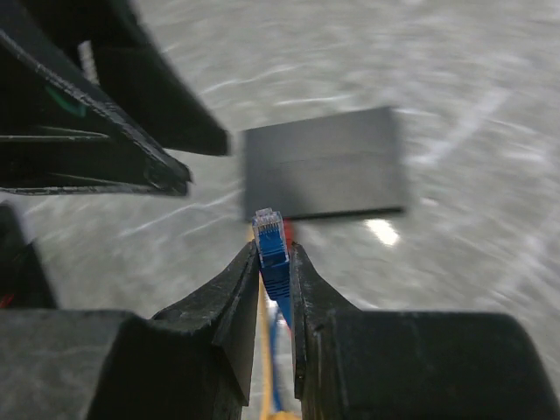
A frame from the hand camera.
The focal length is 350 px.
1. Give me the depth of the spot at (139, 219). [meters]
Roughly 0.416 m from the viewpoint.
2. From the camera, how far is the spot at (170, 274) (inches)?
Roughly 15.2 in from the viewpoint.
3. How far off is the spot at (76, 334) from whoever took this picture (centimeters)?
The camera is 3.3 cm from the spot at (76, 334).
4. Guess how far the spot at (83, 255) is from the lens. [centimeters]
The camera is 43.1 cm from the spot at (83, 255).
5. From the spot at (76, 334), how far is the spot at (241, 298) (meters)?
They're about 0.058 m apart.
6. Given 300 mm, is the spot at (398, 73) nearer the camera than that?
no
